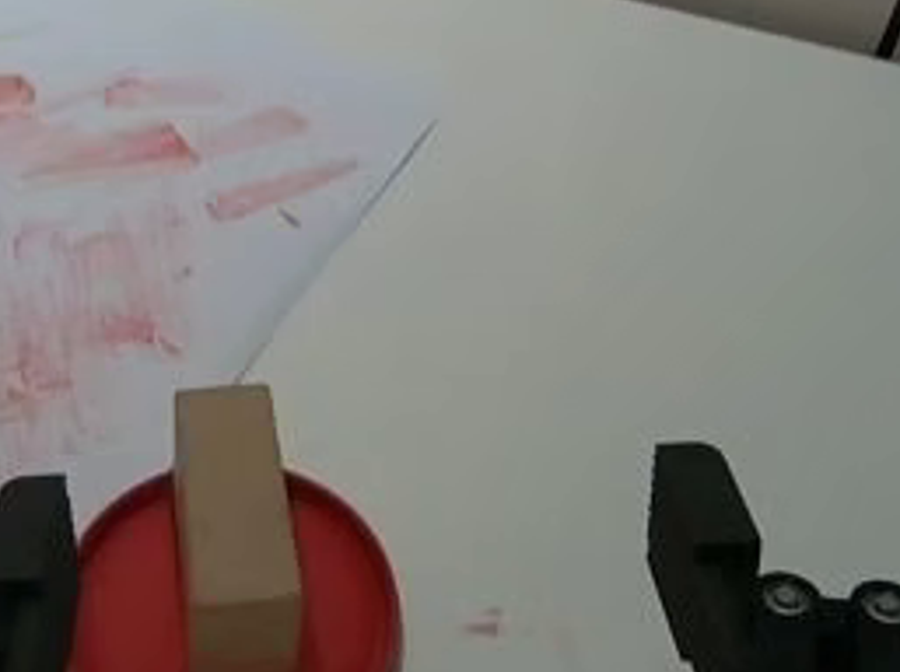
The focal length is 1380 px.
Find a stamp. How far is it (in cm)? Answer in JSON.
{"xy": [229, 533], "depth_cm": 23.4}
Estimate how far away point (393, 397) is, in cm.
31.3
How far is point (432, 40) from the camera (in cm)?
40.6
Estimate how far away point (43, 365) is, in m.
0.312
